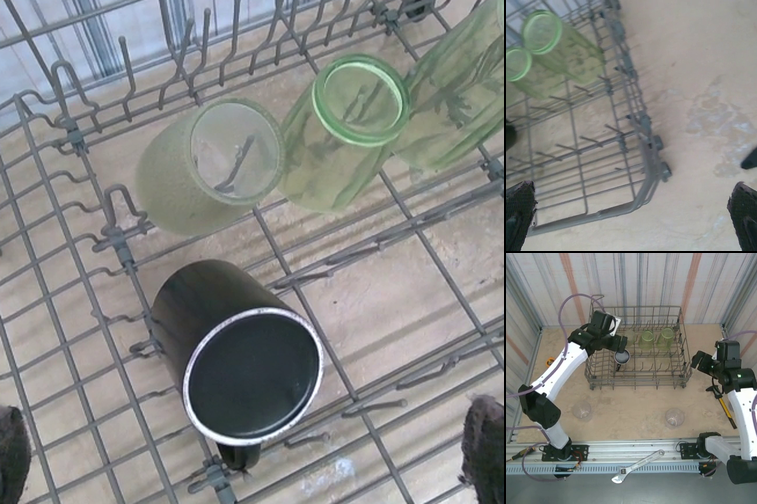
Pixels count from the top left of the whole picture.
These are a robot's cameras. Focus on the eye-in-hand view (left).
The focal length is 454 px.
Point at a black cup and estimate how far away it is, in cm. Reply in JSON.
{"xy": [242, 354], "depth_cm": 23.4}
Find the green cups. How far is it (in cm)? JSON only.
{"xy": [347, 127], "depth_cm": 27.2}
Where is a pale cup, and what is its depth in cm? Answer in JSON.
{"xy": [213, 162], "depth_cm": 23.6}
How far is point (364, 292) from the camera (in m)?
0.375
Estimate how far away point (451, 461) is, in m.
0.333
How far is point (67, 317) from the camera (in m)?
0.367
